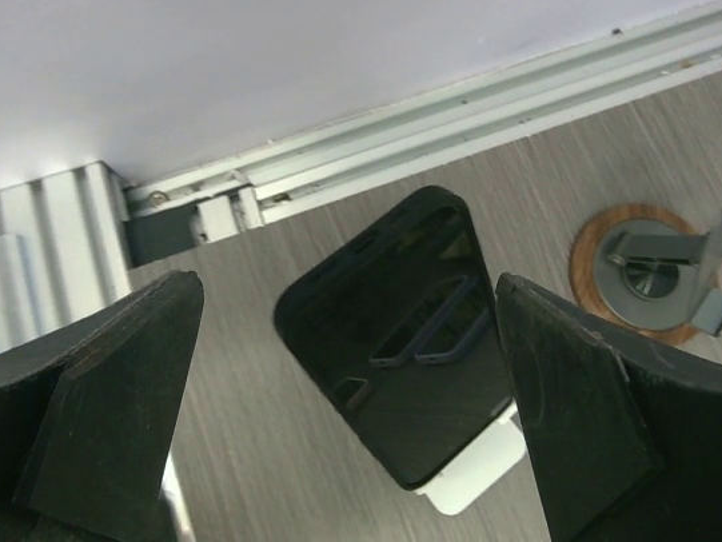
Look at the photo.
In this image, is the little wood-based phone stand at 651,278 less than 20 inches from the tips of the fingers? yes
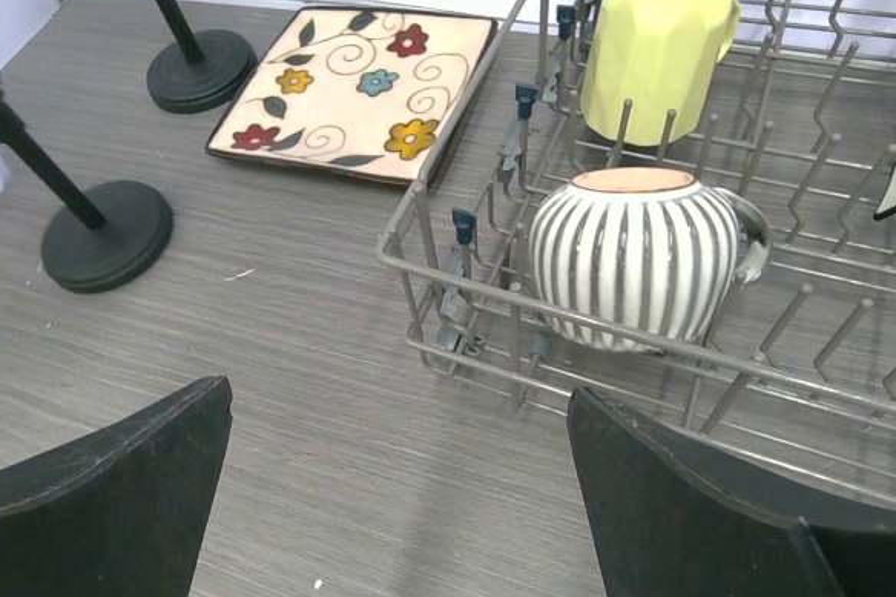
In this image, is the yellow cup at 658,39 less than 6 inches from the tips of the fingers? no
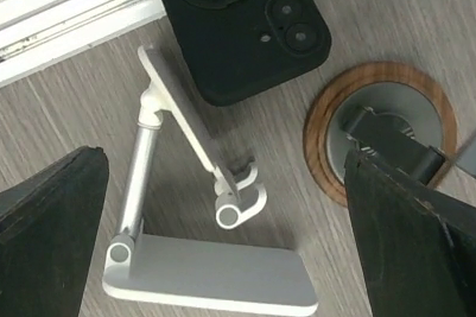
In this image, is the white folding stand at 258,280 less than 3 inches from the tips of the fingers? no
